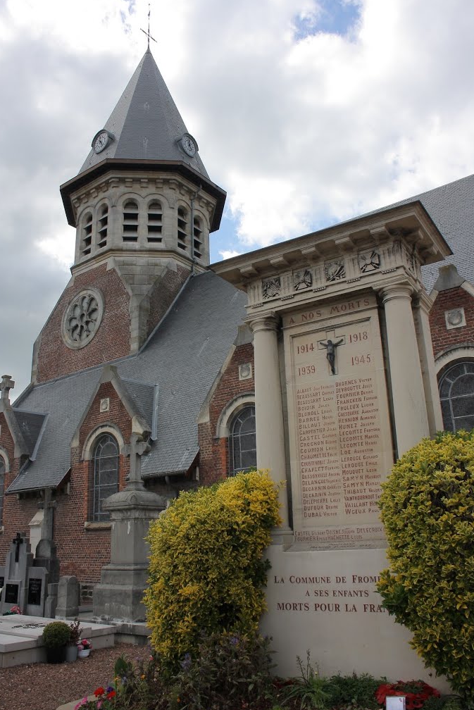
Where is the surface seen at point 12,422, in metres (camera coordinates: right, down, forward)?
(-8.45, 2.53, 22.32)

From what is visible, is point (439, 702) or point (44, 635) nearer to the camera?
point (439, 702)

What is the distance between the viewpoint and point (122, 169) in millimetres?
26769

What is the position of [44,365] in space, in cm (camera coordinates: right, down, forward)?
(-864, 49, 2658)

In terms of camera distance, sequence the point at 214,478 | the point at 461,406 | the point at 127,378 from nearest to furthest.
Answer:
the point at 461,406 → the point at 214,478 → the point at 127,378

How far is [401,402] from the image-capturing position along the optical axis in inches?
273

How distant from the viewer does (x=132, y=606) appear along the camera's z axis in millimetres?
11982

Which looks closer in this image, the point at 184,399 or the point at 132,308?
the point at 184,399

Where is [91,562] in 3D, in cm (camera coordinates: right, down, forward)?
(-442, 629, 1799)

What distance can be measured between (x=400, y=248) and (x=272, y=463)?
320cm

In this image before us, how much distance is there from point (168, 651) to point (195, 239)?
2326 centimetres

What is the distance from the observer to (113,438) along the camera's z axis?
1860 centimetres

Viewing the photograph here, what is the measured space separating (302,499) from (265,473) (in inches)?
22.6

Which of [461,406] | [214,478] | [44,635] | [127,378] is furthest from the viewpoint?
[127,378]

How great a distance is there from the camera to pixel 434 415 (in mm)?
7393

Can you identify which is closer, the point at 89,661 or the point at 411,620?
the point at 411,620

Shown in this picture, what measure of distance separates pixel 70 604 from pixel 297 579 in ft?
25.8

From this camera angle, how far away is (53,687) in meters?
8.31

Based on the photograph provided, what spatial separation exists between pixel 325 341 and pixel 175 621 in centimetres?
388

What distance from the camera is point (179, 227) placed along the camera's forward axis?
89.2ft

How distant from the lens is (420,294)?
777 centimetres

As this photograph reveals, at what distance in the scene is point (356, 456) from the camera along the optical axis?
7.26 metres

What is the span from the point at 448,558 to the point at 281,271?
4521 millimetres
